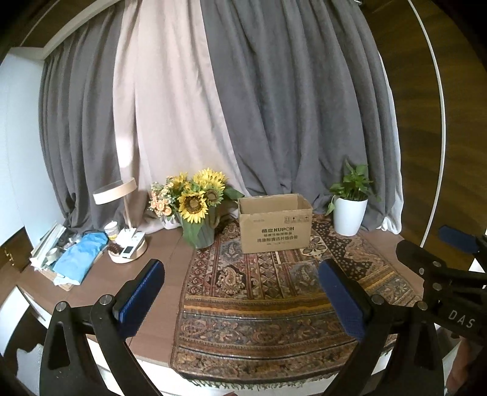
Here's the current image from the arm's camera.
Prompt: Any idea how wide the brown cardboard box is? No need to be exact. Answer in a sentence.
Response: I'd put it at 226 mm.

Prompt: What's the as-the-crow-flies distance from the white pot near 349,213 to the patterned rug near 257,319? No need to be exact. Tell me briefly.
Response: Straight line: 477 mm.

Prompt: the depth at the patterned rug? No need to be exact. Tell me briefly.
Response: Looks like 376 mm.

